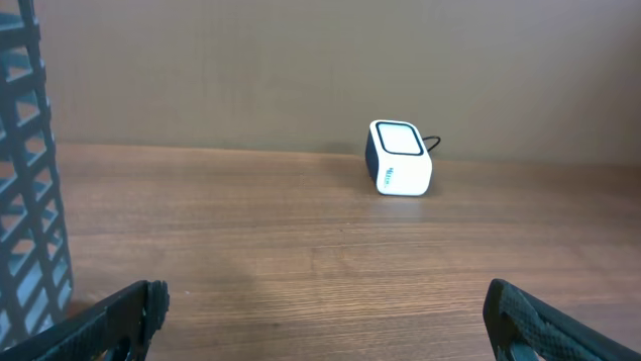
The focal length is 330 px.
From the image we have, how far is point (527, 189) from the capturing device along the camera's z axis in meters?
0.61

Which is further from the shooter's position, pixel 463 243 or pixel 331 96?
pixel 331 96

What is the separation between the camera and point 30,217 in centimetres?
20.3

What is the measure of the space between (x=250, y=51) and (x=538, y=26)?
1.710ft

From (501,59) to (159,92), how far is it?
0.62 m

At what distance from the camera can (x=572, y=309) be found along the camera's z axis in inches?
13.90

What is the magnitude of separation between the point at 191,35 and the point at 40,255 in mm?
418

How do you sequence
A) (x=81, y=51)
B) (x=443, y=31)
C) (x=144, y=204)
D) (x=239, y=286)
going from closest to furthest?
(x=239, y=286)
(x=144, y=204)
(x=81, y=51)
(x=443, y=31)

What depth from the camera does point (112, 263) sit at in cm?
33.6

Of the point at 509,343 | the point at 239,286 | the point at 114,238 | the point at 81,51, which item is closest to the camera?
the point at 509,343

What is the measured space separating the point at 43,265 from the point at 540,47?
785 mm

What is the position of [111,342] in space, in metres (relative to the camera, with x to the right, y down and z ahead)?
(-0.049, 0.038, 0.076)

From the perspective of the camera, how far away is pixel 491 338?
0.302 ft

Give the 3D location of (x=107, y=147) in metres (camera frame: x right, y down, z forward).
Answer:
(-0.368, -0.058, 0.564)

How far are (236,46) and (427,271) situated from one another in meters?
0.45

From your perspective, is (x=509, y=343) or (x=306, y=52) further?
(x=306, y=52)

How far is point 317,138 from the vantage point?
2.109ft

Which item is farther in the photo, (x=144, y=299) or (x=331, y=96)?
(x=331, y=96)

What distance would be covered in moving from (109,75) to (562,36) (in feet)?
2.66

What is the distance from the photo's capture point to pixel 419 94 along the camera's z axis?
0.63 m

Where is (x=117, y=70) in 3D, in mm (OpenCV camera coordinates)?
(-331, -180, 532)

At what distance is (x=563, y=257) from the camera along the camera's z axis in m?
0.43

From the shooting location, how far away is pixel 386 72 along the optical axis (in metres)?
0.60
